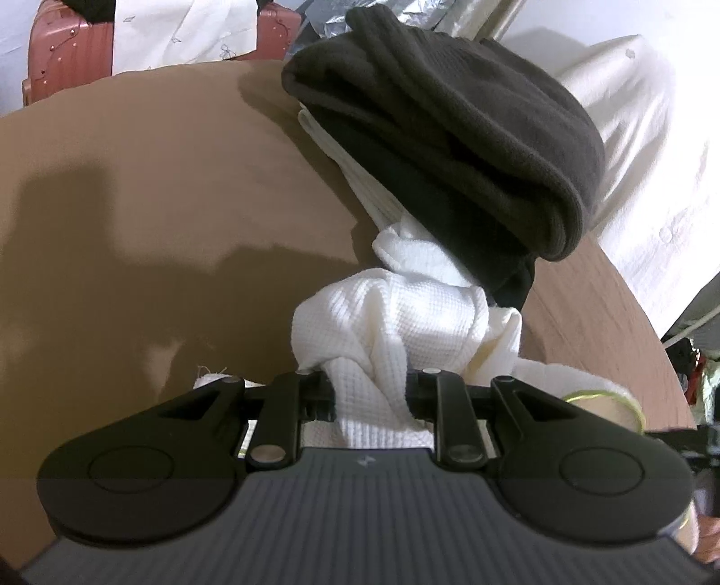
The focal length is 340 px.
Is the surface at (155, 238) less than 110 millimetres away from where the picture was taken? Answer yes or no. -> No
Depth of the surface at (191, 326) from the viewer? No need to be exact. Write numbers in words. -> One hundred fifty-five millimetres
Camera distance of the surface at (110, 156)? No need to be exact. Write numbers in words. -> One hundred seventy-six millimetres
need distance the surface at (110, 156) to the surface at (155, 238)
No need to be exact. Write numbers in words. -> Ninety-two millimetres
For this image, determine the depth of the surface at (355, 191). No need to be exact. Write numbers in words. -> Two hundred eighty millimetres
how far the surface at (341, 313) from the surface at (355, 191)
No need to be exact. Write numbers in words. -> One hundred eighty-one millimetres
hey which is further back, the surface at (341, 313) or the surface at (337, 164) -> The surface at (337, 164)
